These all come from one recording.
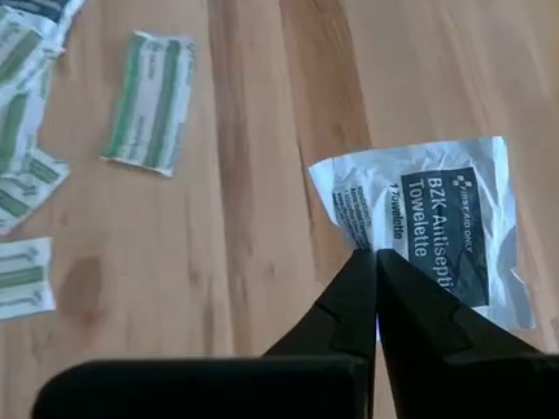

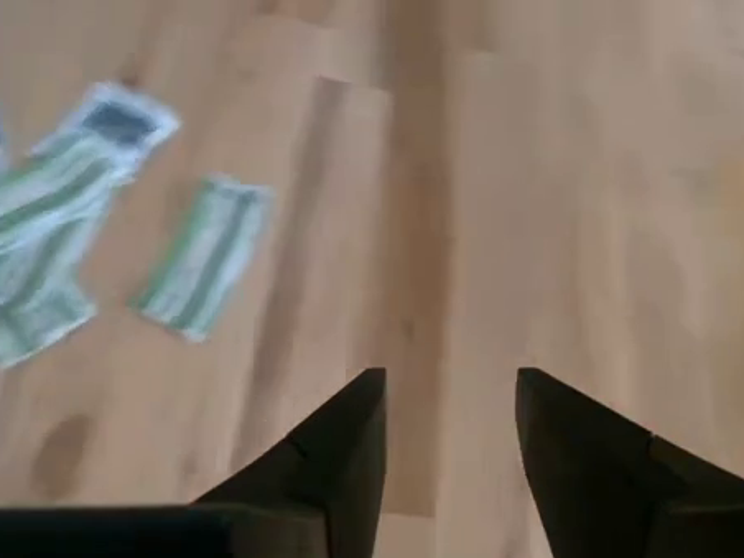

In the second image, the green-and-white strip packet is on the left.
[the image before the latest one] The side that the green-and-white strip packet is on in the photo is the left.
